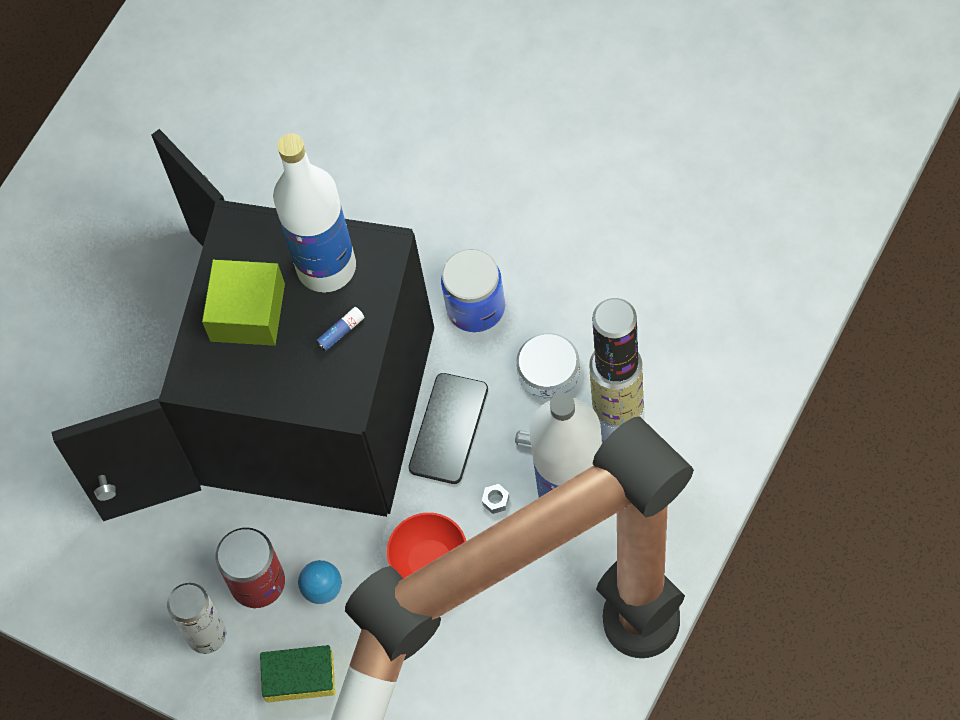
1. Between the box at (243, 302) and the nut at (494, 491), what's the distance in metres? A rough figure will do.
0.5 metres
2. Range to the can at (615, 339) in metres? A rough figure will do.
2.7 metres
3. How far is the sponge at (297, 673) from me, looking through this camera in metres? A rough figure will do.
2.9 metres
4. I'd like to know the distance between the can at (615, 339) and point (298, 580). In metres, please. A rough figure will do.
0.6 metres
5. How far does the camera sit from the box at (243, 302) in metres? A rough figure will do.
2.8 metres
6. delta depth point (136, 712) vs point (373, 607) in metres? A rough figure will do.
1.2 metres
7. the depth at the nut at (494, 491) in metres? A rough figure will do.
3.1 metres
